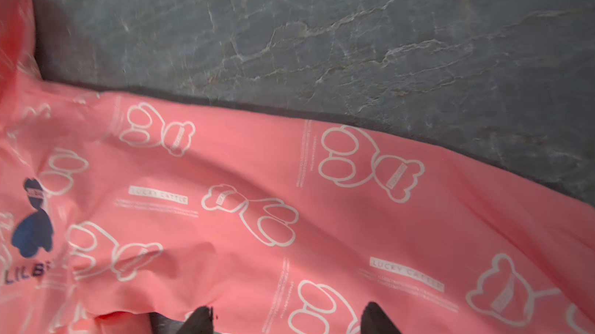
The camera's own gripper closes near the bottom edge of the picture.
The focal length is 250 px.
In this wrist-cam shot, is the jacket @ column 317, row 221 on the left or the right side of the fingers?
right
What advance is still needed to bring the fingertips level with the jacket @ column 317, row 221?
about 8.2 cm
